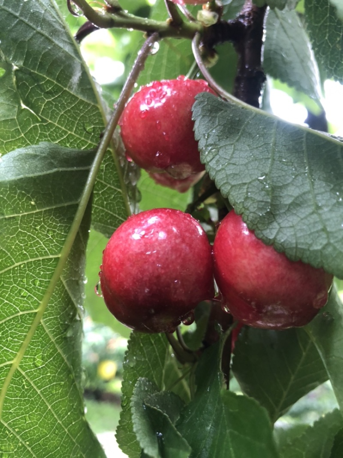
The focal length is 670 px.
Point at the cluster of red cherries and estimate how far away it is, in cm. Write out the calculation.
Location: (182, 245)
Edge pixels: (124, 109), (244, 323)
Apparent span = √((244 - 124)² + (323 - 109)²) = 245 px
Physical span ≈ 4.7 cm
Depth = focal length × physical span / apparent span = 670 × 4.7 / 245 = 12.9 cm
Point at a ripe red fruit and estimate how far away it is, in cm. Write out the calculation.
Location: (156, 269)
Edge pixels: (131, 328), (182, 212)
Apparent span = √((182 - 131)² + (328 - 212)²) = 127 px
Physical span ≈ 2.4 cm
Depth = focal length × physical span / apparent span = 670 × 2.4 / 127 = 12.7 cm
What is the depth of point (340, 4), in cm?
14.0
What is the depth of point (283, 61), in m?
0.185
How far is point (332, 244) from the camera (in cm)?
11.8
